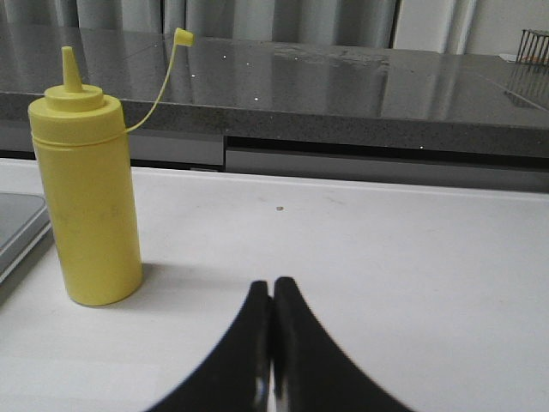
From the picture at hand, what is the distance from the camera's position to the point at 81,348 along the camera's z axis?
12.24 inches

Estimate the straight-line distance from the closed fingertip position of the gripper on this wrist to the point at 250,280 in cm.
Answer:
28.1

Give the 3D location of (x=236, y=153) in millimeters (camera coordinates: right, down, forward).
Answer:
(-50, -60, 593)

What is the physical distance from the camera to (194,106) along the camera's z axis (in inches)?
21.54

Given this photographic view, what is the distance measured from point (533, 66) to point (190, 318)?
97.9 centimetres

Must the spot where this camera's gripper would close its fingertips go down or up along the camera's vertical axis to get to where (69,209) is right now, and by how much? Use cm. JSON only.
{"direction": "up", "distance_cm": 2.2}

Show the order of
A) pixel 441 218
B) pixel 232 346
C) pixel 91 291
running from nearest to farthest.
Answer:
pixel 232 346, pixel 91 291, pixel 441 218

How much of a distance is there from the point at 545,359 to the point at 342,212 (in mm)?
248

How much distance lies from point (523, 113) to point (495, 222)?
18.9 cm

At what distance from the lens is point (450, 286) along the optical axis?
1.308ft

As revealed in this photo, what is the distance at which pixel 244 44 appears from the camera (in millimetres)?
1019

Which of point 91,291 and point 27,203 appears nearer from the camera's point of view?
point 91,291

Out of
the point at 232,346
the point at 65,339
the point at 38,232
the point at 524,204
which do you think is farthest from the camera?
the point at 524,204

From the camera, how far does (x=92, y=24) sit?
1112 mm

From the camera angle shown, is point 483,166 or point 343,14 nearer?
point 483,166

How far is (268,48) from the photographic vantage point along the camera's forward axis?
989 mm

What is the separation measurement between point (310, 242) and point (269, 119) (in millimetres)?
183

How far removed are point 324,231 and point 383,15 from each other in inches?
31.42

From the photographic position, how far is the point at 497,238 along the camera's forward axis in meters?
0.479

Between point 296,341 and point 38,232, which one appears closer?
point 296,341

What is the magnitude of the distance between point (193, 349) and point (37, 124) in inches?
7.57

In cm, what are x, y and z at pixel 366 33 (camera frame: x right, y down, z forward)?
(24.5, -42.2, 109.9)

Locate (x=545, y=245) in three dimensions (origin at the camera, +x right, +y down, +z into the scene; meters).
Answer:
(0.303, 0.054, 0.471)

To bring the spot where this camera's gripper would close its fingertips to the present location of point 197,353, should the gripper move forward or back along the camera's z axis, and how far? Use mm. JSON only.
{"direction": "forward", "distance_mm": 197}

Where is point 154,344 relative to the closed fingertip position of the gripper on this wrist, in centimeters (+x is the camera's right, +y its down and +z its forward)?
(-9.1, 7.9, 20.2)

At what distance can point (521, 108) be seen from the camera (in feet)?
2.027

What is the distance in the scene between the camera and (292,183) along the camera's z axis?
22.79 inches
